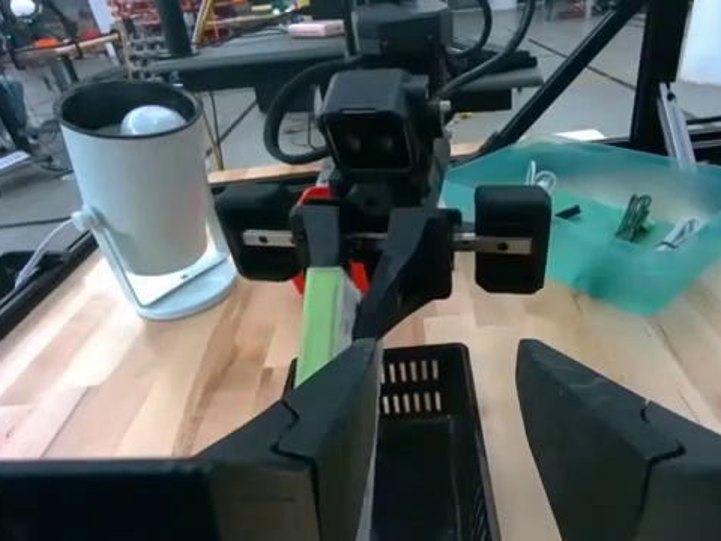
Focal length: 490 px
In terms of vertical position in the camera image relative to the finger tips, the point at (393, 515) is further down.
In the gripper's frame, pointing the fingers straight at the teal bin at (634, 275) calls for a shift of 0.169 metres right and 0.075 metres down.
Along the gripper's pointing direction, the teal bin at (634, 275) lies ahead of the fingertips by 0.261 metres.
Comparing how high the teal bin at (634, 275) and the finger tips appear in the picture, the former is higher.
